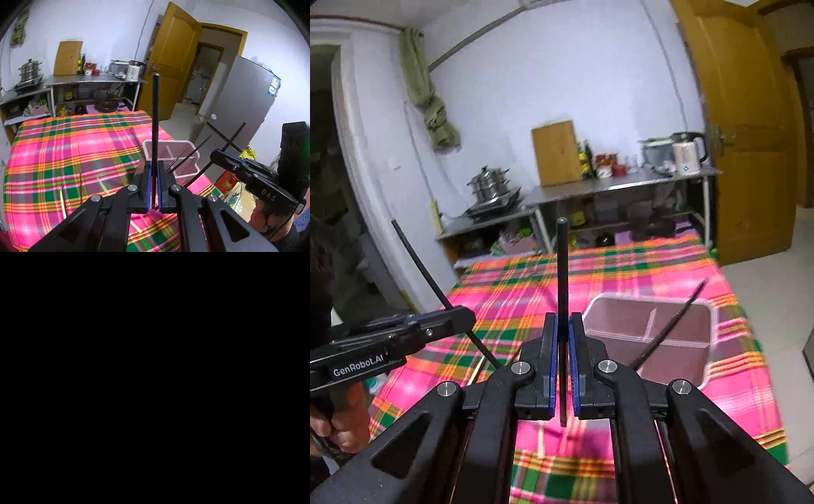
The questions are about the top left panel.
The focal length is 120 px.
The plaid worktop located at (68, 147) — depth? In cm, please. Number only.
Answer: 34.6
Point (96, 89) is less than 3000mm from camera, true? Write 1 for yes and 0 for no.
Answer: 1
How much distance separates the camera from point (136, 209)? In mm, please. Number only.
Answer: 66
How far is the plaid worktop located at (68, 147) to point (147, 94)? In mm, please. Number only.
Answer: 1415
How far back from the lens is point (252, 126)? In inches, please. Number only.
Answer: 29.4
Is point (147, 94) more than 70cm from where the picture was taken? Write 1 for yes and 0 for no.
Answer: 1
